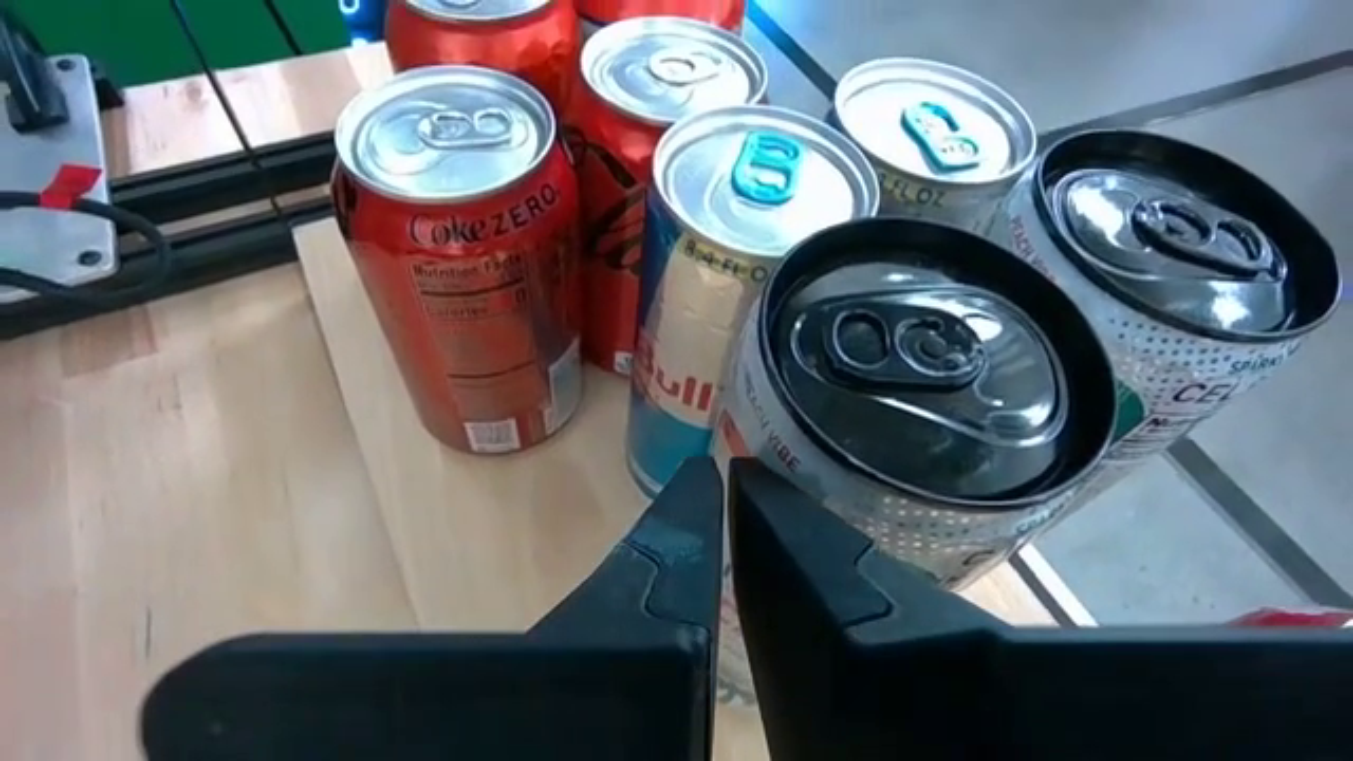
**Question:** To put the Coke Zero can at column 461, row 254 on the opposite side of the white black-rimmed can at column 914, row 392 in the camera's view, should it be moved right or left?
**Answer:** Right

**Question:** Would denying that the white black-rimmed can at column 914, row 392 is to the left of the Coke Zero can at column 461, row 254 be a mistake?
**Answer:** No

